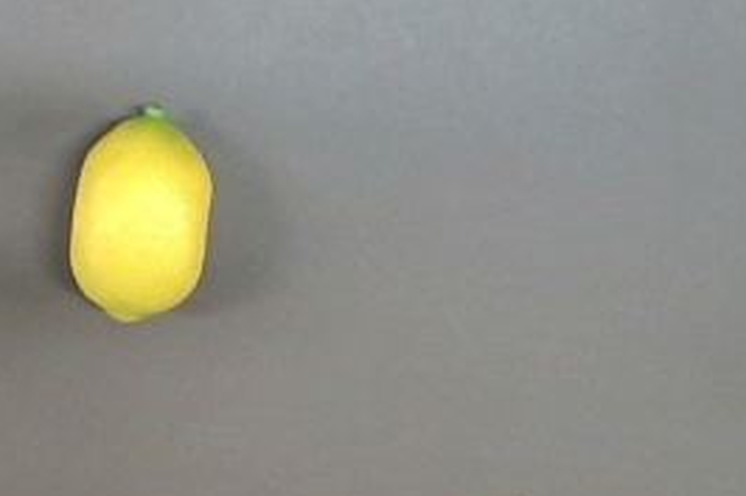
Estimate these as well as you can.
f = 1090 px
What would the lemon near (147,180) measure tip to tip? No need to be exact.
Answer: 95 millimetres
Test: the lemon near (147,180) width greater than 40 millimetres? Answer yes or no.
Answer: yes
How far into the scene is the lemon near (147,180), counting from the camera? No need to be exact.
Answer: 443 millimetres
